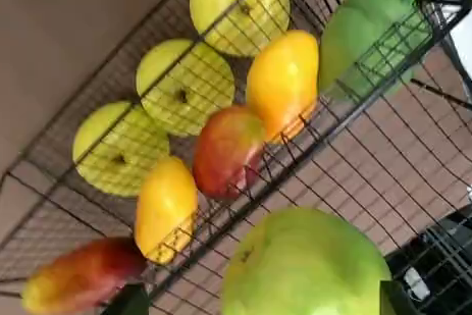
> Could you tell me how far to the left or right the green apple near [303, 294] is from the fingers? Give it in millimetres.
15 millimetres to the right
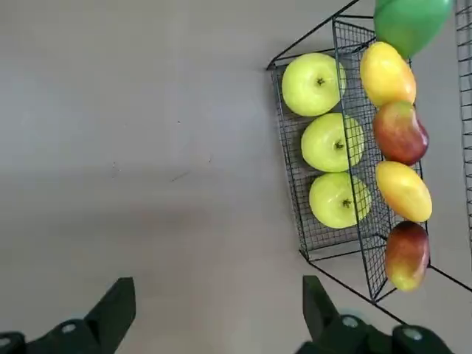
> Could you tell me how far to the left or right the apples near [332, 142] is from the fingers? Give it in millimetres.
176 millimetres to the right
